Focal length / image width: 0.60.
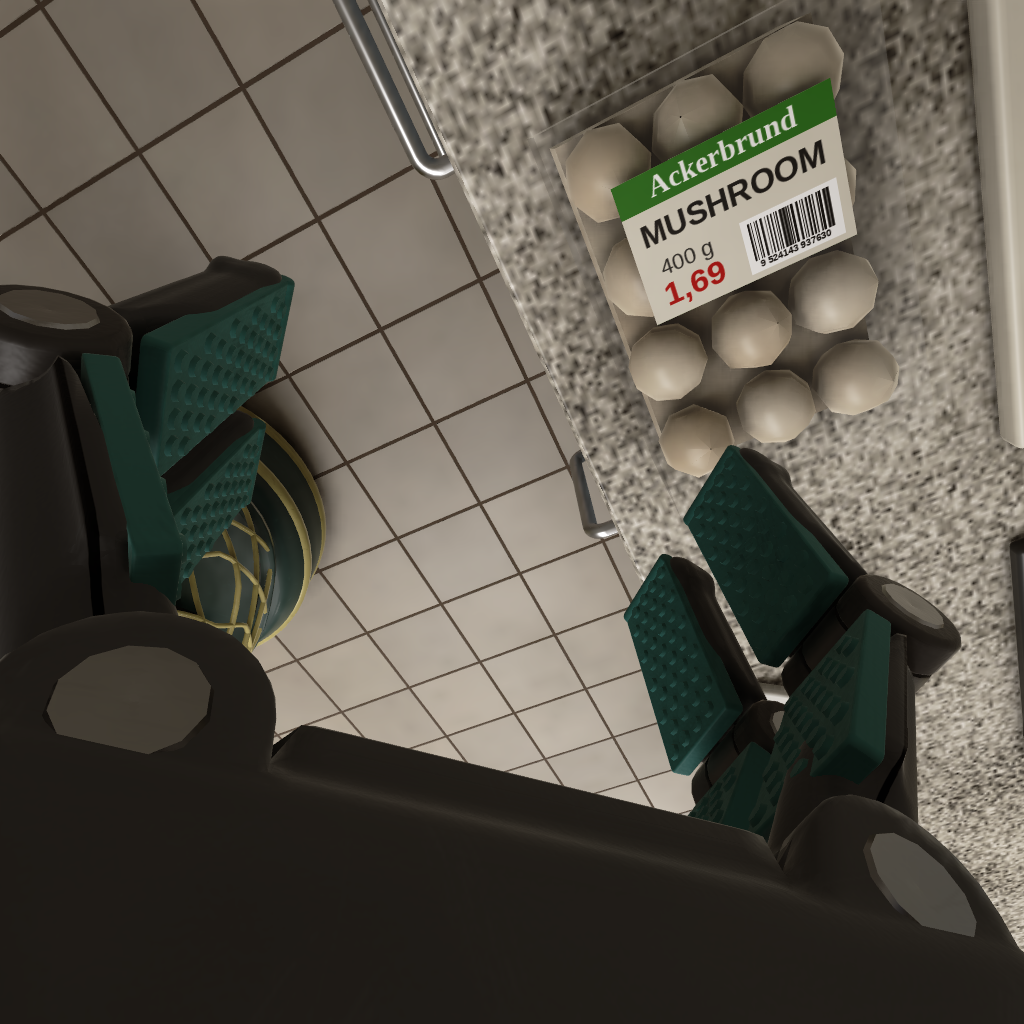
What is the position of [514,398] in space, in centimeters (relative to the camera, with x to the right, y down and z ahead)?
(0.5, -21.7, 119.8)

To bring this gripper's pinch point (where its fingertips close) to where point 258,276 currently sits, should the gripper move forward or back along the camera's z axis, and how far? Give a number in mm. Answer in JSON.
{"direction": "back", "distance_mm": 24}

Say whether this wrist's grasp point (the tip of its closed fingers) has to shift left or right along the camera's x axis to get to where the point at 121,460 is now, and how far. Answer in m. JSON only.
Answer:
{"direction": "left", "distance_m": 0.028}

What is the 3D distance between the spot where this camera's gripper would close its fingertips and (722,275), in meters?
0.187

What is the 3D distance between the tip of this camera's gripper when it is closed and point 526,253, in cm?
23.2

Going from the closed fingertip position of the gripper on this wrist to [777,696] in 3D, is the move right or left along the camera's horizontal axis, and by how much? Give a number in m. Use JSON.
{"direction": "right", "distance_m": 0.205}

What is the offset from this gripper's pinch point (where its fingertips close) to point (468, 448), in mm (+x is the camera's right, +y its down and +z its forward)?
(-81, -122, 1121)

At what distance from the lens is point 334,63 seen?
93.1 centimetres

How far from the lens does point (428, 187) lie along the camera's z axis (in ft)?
3.332

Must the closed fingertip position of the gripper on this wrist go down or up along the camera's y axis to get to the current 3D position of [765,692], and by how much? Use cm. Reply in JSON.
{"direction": "down", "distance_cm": 13.9}

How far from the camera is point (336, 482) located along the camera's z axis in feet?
4.212

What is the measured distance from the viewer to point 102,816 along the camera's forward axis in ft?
0.095

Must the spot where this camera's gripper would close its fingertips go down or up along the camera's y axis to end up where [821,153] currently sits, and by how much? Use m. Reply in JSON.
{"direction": "up", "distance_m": 0.132}

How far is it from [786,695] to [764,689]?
0.017 metres

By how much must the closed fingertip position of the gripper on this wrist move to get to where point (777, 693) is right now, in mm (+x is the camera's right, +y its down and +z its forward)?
(205, 141, 340)

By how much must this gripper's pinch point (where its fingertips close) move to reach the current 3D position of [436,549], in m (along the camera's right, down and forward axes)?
(-0.159, 0.087, 1.241)

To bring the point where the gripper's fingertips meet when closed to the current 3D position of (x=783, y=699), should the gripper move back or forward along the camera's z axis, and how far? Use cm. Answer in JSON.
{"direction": "forward", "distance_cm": 34.2}

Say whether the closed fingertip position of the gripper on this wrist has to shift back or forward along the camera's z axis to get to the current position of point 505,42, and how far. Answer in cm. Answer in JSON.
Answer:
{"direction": "forward", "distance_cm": 14.8}
